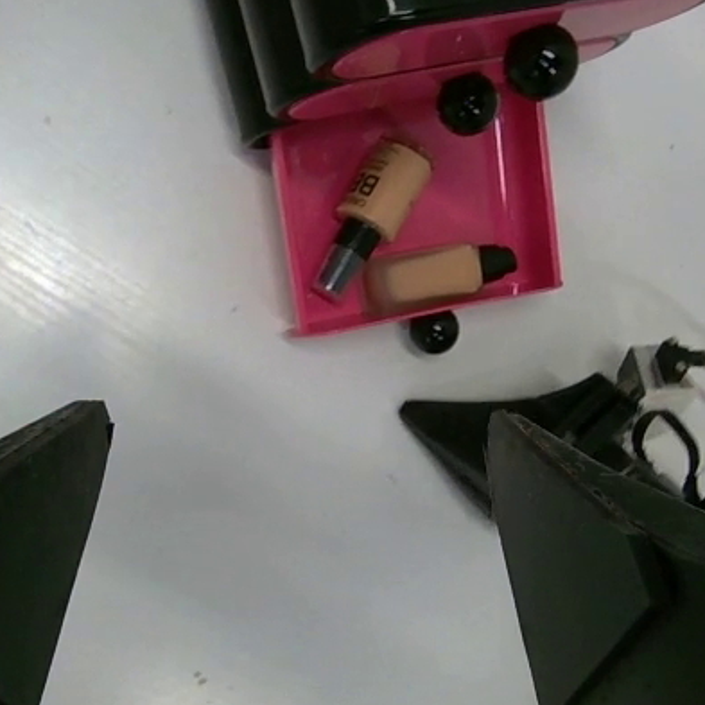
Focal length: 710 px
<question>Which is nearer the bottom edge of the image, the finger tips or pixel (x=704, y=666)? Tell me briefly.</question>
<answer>Pixel (x=704, y=666) is closer to the bottom edge than the finger tips.</answer>
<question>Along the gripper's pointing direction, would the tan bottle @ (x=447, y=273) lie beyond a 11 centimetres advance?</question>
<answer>Yes.</answer>
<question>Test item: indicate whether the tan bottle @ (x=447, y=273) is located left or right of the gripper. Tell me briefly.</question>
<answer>Right, judging by the image.</answer>
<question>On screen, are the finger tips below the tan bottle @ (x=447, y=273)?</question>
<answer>Yes.</answer>
